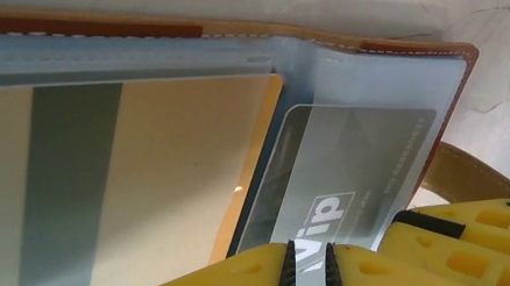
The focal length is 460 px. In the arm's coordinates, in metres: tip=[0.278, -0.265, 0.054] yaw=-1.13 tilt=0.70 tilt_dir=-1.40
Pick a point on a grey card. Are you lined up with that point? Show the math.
Grey card: at (349, 186)
Where the gripper would land if lowered straight down: (245, 196)
Error right in the picture ≈ 0.031 m
Error up in the picture ≈ -0.015 m, after correcting for the viewing angle (in raw pixels, the point is above the landing spot)
Picture right, in the arm's axes = (cos(yaw), sin(yaw)) = (cos(-1.13), sin(-1.13)) = (0.427, -0.904)
Picture up, in the arm's axes = (-sin(yaw), cos(yaw)) = (0.904, 0.427)
Move = error right × picture right + error up × picture up = 0.031 × (0.427, -0.904) + (-0.015) × (0.904, 0.427) = (0.000, -0.034) m
New position = tip + move = (0.278, -0.265) + (0.000, -0.034) = (0.278, -0.299) m
Distance to move = √(0.000² + (-0.034)²) = 0.034 m
Lined up (within 0.02 m)? 0.034 ≥ 0.02, so no
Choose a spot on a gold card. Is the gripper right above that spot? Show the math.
Gold card: at (176, 186)
Where the gripper would land if lowered straight down: (245, 196)
Error right in the picture ≈ -0.015 m
Error up in the picture ≈ 0.013 m
Picture right, in the arm's axes = (cos(yaw), sin(yaw)) = (cos(-1.13), sin(-1.13)) = (0.427, -0.904)
Picture up, in the arm's axes = (-sin(yaw), cos(yaw)) = (0.904, 0.427)
Move = error right × picture right + error up × picture up = -0.015 × (0.427, -0.904) + 0.013 × (0.904, 0.427) = (0.005, 0.019) m
New position = tip + move = (0.278, -0.265) + (0.005, 0.019) = (0.283, -0.246) m
Distance to move = √(0.005² + 0.019²) = 0.01965 m
Lined up (within 0.02 m)? 0.01965 < 0.02, so yes
